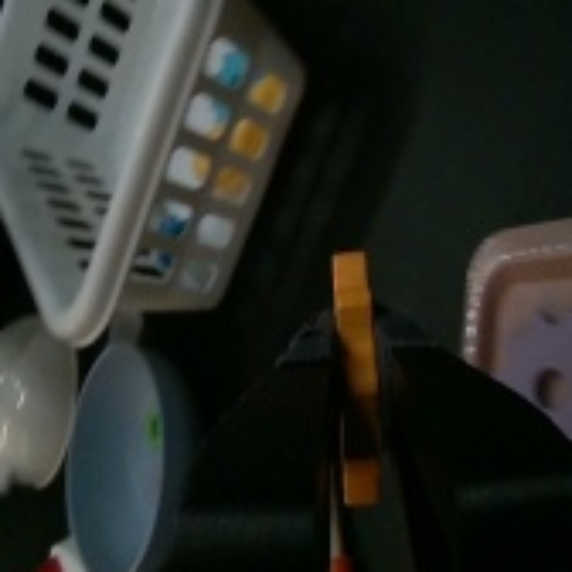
Depth to pixel (461, 335), please. (in meters)
Its depth is about 0.266 m.
Depth estimate for pixel (28, 553), please. (in meters)
That's 0.614 m.
what is distance of pixel (100, 73) to the camera
(in meters)
0.551 m, roughly.
Quick one: pixel (434, 246) nearer the lens than pixel (311, 389)? Write 1 for yes and 0 for no.
0
Pixel (59, 529) or pixel (226, 287), farther from camera?
Pixel (59, 529), by depth.
How far apart are pixel (461, 335) and pixel (226, 287) in real space, point to point? (in meters)
Around 0.184 m, point to point.
